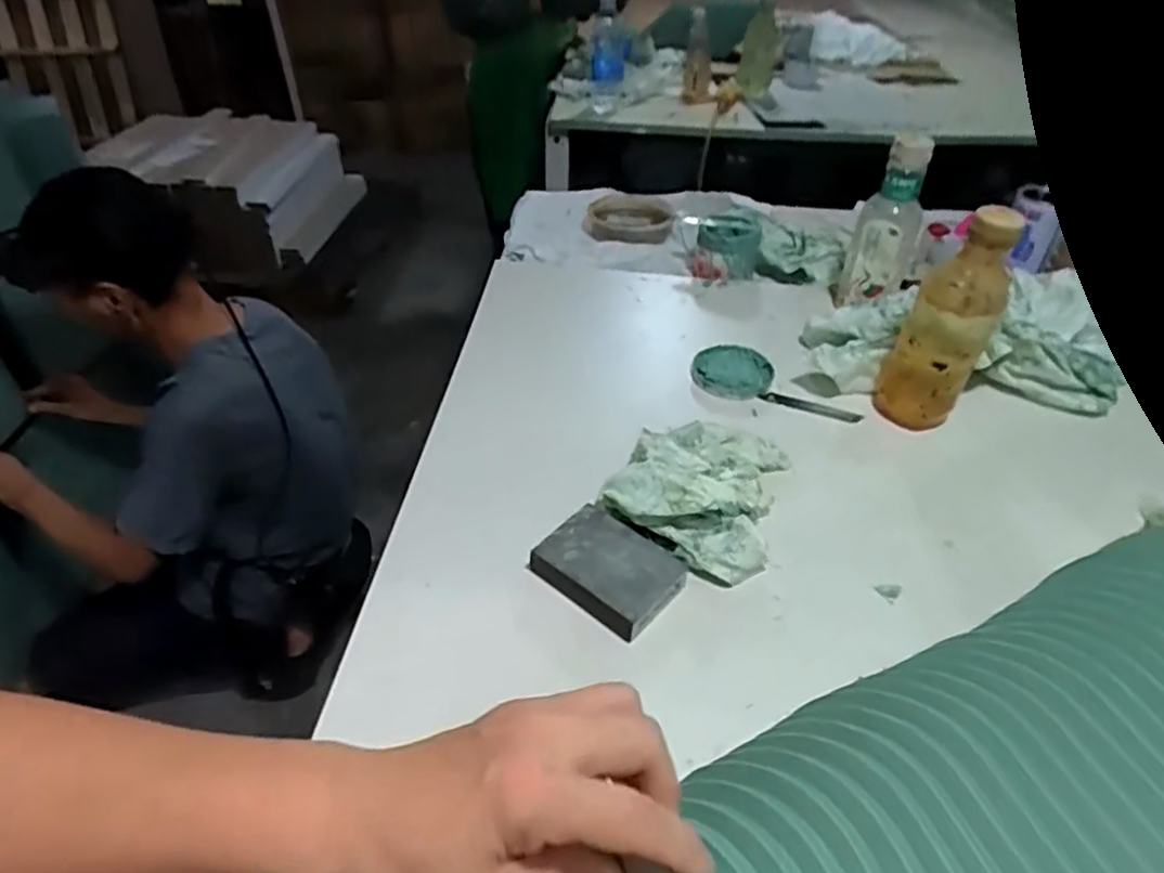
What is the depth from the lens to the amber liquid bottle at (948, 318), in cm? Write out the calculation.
Opposite edges: (1009, 207), (899, 426)
Actual size across the line of sight ≈ 22.2 cm
Size in pixels = √((1009 − 899)² + (426 − 207)²) = 245 px
Focal length ≈ 720 px
Depth = focal length × actual size / size in pixels = 720 × 22.2 / 245 = 65.2 cm
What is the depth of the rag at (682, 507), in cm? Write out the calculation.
Opposite edges: (629, 457), (767, 559)
Actual size across the line of sight ≈ 14.3 cm
Size in pixels = √((767 − 629)² + (559 − 457)²) = 172 px
Depth = focal length × actual size / size in pixels = 720 × 14.3 / 172 = 59.9 cm
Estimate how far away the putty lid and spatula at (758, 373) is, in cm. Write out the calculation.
Opposite edges: (693, 382), (862, 416)
Actual size across the line of sight ≈ 18.0 cm
Size in pixels = √((862 − 693)² + (416 − 382)²) = 172 px
Depth = focal length × actual size / size in pixels = 720 × 18.0 / 172 = 75.3 cm
